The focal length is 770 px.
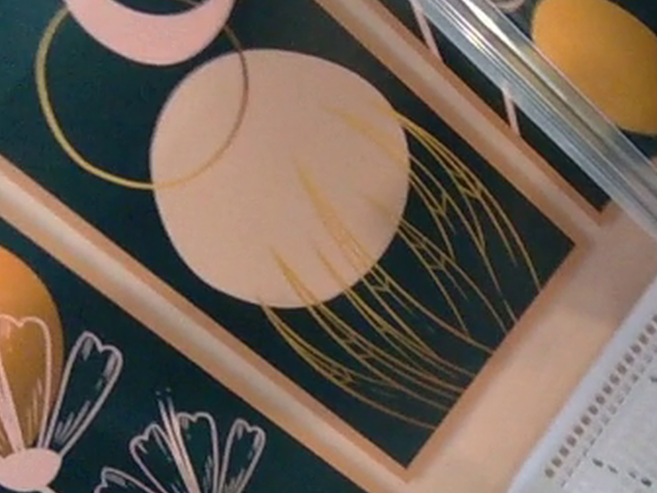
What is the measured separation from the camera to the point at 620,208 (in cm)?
84.7

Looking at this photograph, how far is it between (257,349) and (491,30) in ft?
1.31

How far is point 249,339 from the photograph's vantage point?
767mm

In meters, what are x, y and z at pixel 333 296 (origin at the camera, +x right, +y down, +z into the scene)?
(0.006, 0.051, 0.785)

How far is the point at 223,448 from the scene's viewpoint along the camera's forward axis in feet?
2.48

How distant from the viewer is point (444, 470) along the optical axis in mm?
794

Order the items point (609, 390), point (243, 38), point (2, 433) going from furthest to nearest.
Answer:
point (243, 38) > point (2, 433) > point (609, 390)

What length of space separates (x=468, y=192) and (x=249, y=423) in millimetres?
328

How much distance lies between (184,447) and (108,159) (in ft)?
0.92

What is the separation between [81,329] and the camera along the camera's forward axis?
738 mm

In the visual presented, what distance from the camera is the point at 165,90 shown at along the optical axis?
765 millimetres

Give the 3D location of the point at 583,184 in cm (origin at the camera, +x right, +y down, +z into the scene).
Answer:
(28.1, -6.8, 83.9)

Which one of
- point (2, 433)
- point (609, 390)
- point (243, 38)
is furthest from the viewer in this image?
point (243, 38)

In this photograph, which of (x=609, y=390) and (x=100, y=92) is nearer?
(x=609, y=390)

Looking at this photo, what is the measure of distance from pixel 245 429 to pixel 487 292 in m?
0.29

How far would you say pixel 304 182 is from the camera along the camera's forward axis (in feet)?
2.58

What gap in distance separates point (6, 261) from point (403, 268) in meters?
0.37

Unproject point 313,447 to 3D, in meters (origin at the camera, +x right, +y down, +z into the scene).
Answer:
(-0.015, 0.203, 0.772)

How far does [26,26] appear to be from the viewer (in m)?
0.74

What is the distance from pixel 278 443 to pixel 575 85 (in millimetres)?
477

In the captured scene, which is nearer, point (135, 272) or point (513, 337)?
point (135, 272)

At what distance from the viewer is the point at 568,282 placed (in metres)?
0.83

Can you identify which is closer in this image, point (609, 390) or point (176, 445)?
point (609, 390)
